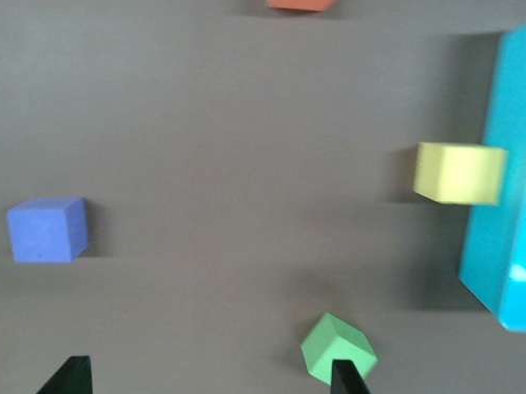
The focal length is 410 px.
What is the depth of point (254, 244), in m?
0.505
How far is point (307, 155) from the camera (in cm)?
47.9
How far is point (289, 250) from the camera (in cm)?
50.8
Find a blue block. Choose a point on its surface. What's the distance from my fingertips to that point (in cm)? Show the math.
Where the fingertips would meet: at (215, 368), depth ~ 16.4 cm
Blue block: at (47, 228), depth ~ 43.3 cm
Forward = object depth - fingertip depth = 43.3 - 16.4 = 26.9 cm
Right of the fingertips ~ -19.6 cm
Down from the fingertips ~ -5.1 cm
Total distance = sqrt(forward**2 + right**2 + down**2) = sqrt(26.9**2 + (-19.6)**2 + (-5.1)**2) = 33.7 cm
